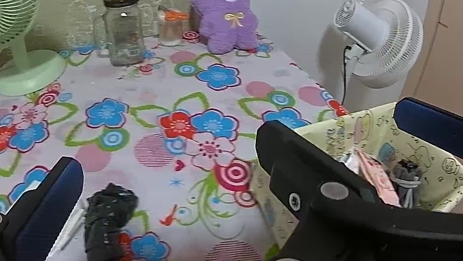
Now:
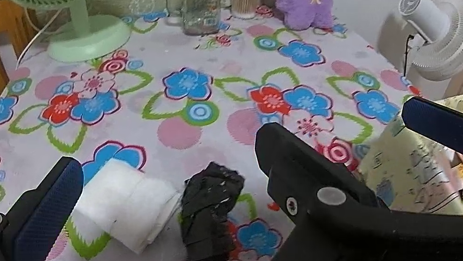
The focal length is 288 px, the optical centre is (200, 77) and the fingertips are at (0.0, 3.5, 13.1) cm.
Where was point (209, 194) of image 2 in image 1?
[100, 210]
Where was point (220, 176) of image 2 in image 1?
[114, 194]
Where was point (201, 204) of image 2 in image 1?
[92, 217]
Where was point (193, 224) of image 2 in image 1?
[89, 234]
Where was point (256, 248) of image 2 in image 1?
[147, 257]
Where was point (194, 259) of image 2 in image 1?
out of view
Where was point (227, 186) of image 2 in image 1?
[118, 203]
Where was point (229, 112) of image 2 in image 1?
[138, 137]
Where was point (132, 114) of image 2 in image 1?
[57, 142]
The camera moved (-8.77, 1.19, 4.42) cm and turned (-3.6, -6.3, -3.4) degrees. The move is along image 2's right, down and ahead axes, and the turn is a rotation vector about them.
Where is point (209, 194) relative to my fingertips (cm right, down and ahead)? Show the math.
Match in image 1: (100, 210)
Lens distortion: too large to triangulate
Depth: about 23.1 cm
Right of the camera: about 0.8 cm
Down from the camera: about 10.0 cm
From the fingertips = (right, down, depth) - fingertips = (0.8, 10.0, 23.1) - (0.0, 3.5, 13.1) = (0.8, 6.5, 10.0) cm
Would closing now pinch that exact spot? no
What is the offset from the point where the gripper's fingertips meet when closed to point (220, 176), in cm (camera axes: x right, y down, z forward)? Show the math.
Match in image 1: (114, 194)
Lens distortion: too large to triangulate
Depth: about 26.3 cm
Right of the camera: about 1.9 cm
Down from the camera: about 9.4 cm
From the fingertips = (right, down, depth) - fingertips = (1.9, 9.4, 26.3) - (0.0, 3.5, 13.1) = (1.9, 5.9, 13.2) cm
Would closing now pinch that exact spot? no
